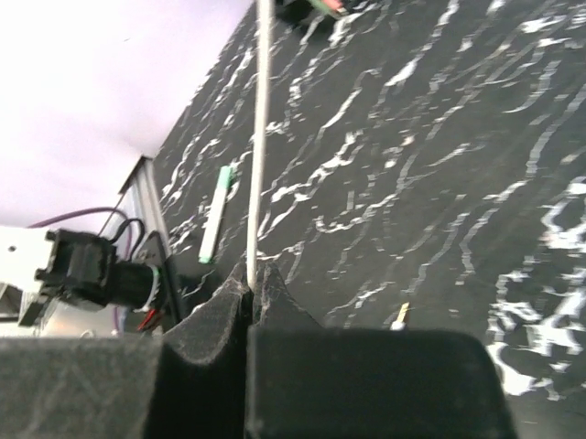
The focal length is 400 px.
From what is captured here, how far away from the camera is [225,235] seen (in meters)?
0.464

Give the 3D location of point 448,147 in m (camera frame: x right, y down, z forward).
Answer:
(0.112, -0.052, 0.292)

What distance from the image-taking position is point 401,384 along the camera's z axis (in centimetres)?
3.1

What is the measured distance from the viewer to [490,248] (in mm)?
248

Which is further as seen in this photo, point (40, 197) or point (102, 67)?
point (40, 197)

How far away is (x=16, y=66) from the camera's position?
572mm

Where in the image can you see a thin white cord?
[259,137]

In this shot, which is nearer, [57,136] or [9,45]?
[9,45]

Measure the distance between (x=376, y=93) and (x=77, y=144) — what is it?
550mm

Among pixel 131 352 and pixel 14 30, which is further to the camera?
pixel 14 30

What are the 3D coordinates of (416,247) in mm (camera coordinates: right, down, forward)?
(87, 20, 284)

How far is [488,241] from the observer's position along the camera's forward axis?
0.250m

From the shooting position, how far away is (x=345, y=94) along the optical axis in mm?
392

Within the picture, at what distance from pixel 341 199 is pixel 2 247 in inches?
14.15

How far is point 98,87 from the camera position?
0.634 m

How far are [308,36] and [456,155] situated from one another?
10.87 inches

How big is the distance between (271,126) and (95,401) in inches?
18.02

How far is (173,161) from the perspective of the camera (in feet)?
2.119
